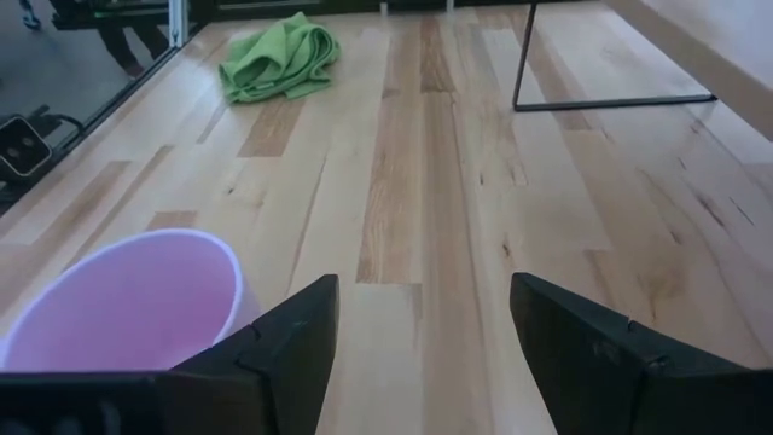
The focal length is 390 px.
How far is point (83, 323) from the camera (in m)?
0.170
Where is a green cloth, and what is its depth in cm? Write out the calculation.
Location: (274, 62)
Edge pixels: (223, 89), (335, 39)
Size in pixels = sqrt((335 - 223)^2 + (89 - 39)^2) = 123 px
Real size ≈ 14.4 cm
Distance from the camera = focal length * real size / size in pixels = 390 * 14.4 / 123 = 45.7 cm
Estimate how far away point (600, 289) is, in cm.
24.9
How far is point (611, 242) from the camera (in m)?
0.275
